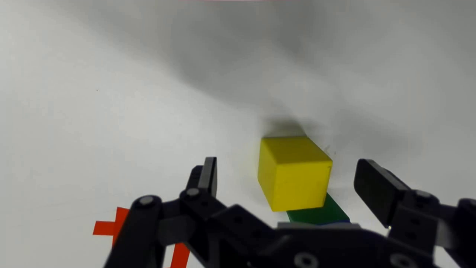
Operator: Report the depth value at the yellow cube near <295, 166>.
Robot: 0.208 metres.
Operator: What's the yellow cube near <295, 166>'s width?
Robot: 0.067 metres.
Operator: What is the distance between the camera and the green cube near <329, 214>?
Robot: 0.254 metres.
